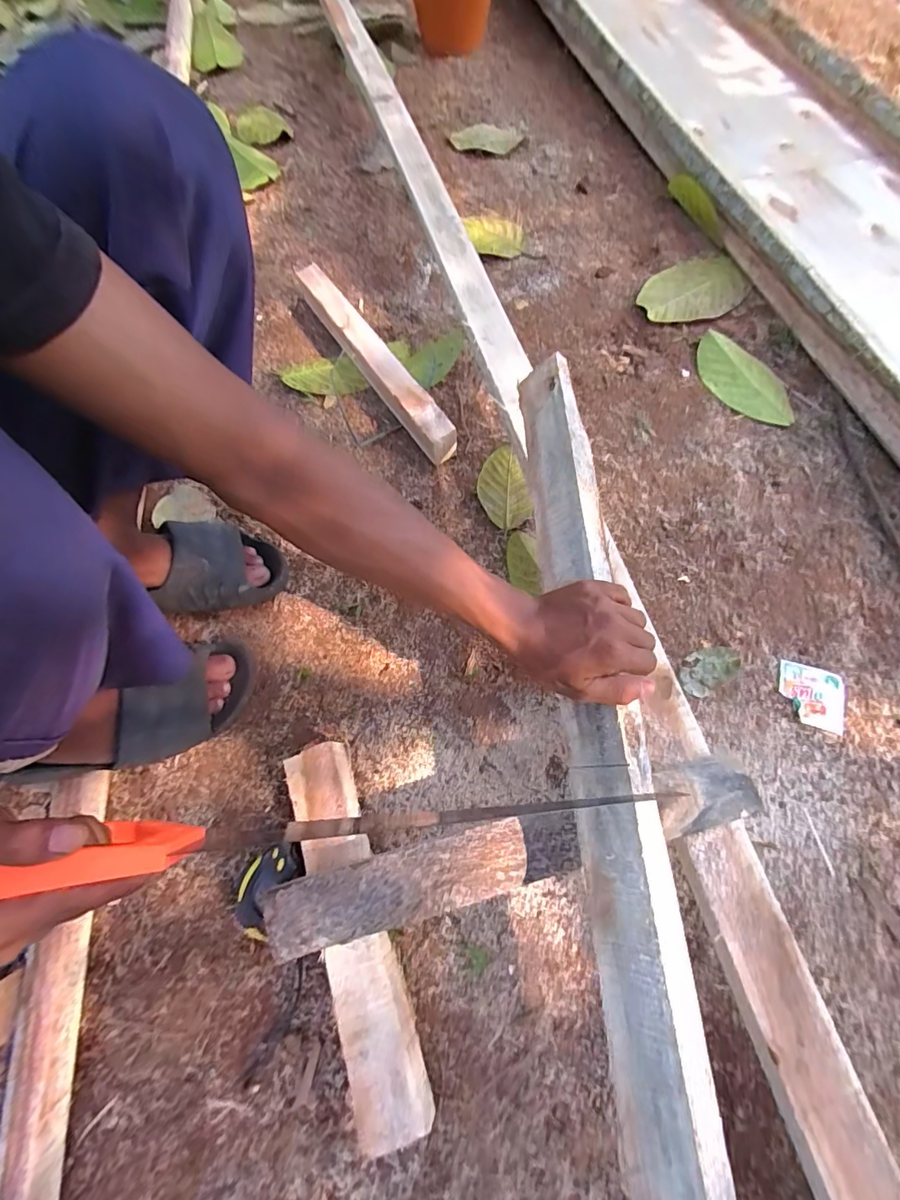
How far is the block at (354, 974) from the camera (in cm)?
45.0
